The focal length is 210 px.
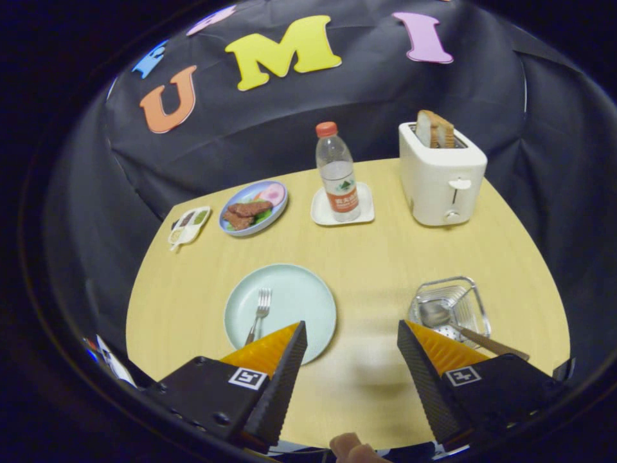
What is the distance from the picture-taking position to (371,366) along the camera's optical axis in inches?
8.86

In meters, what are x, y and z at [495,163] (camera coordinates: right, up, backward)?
(0.713, 0.331, -0.521)

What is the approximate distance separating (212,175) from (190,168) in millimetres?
120

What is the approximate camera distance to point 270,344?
0.353 ft

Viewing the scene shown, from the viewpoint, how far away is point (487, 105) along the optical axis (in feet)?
1.19

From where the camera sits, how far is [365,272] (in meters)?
0.34

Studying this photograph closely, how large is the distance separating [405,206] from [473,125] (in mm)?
511

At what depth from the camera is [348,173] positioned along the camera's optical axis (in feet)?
1.10

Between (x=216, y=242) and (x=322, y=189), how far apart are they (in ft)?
1.06

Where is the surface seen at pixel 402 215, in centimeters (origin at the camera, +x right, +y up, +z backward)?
(19.3, 4.0, -39.9)

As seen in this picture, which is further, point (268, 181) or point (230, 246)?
point (268, 181)

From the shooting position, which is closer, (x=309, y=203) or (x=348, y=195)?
(x=348, y=195)

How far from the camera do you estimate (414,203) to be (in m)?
0.34

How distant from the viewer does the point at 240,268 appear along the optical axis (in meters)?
0.43

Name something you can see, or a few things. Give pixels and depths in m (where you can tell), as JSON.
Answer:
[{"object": "fork", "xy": [259, 313], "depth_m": 0.332}, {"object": "plate", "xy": [295, 299], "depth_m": 0.335}, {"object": "worktop", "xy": [372, 256], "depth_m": 0.355}, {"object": "wire holder", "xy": [449, 305]}]

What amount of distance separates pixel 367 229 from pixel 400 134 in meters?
0.24

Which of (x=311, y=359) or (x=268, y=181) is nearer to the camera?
(x=311, y=359)

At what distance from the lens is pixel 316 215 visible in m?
0.47
